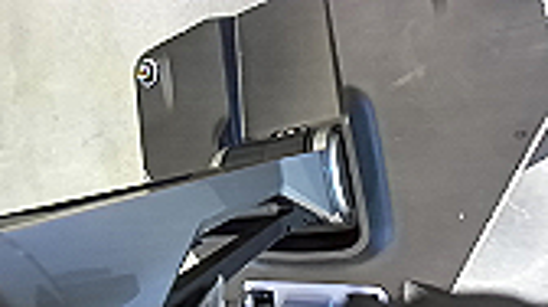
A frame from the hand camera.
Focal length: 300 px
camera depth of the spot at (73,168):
116.8 centimetres
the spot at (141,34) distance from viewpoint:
92.9 centimetres
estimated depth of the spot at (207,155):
52.0 centimetres
